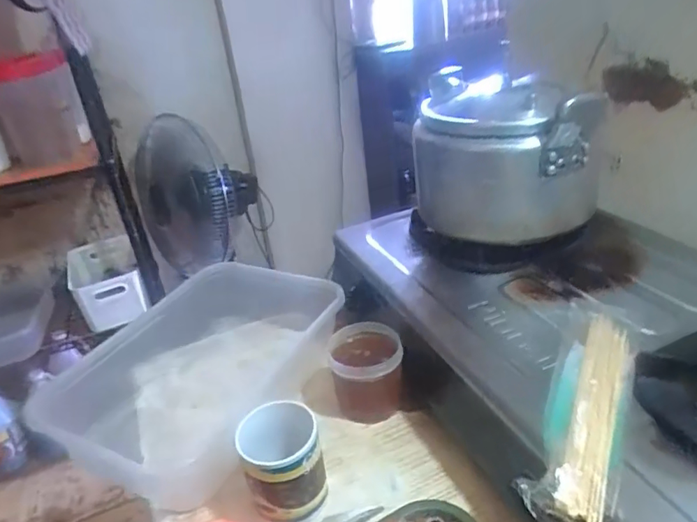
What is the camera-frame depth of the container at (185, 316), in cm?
70.1
